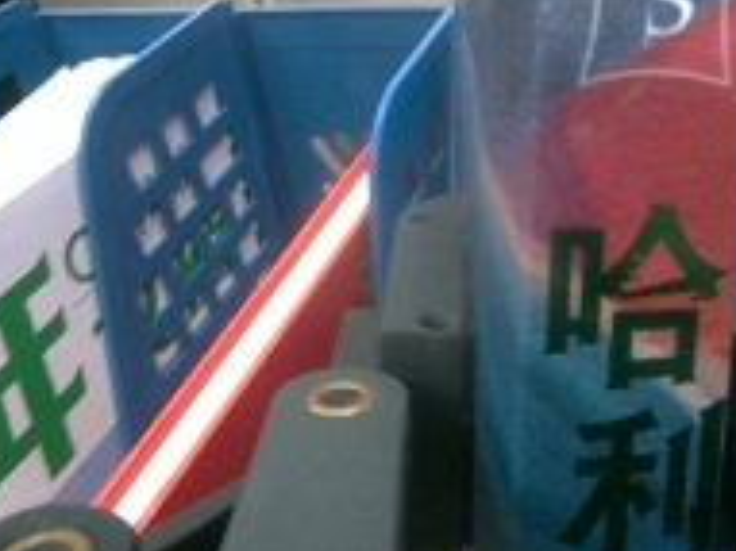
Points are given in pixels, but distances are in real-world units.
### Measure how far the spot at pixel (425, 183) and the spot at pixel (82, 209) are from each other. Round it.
9 centimeters

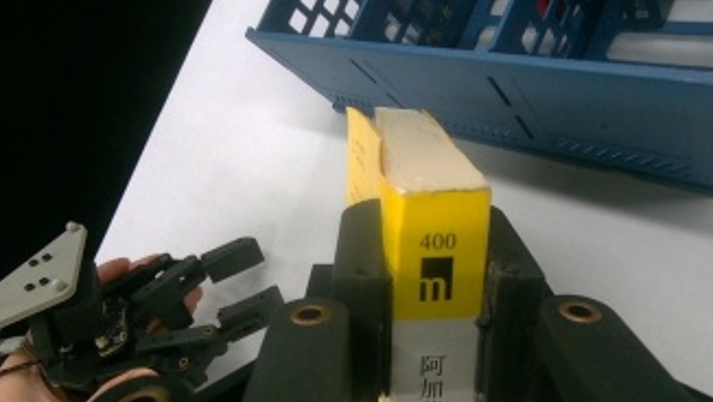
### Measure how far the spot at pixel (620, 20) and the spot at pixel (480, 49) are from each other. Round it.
8 centimeters

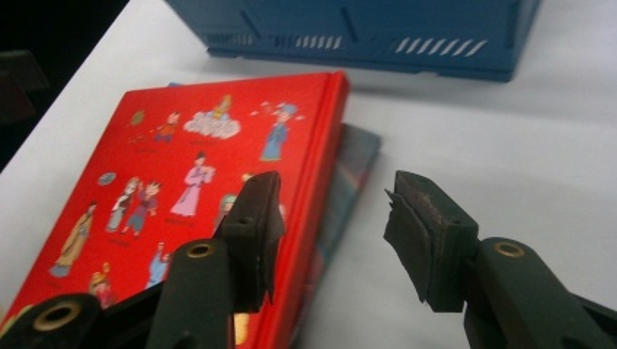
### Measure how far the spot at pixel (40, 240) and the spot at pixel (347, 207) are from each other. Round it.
30 centimeters

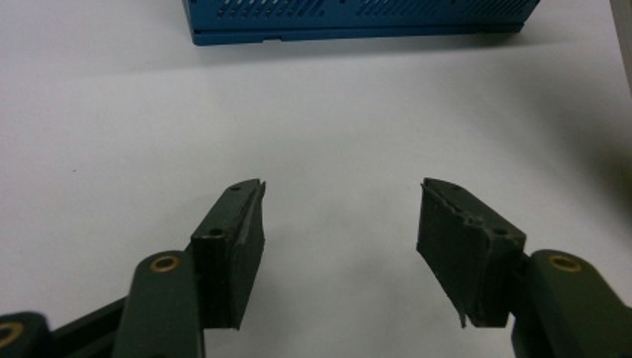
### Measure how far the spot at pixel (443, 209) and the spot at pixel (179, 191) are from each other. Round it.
9 centimeters

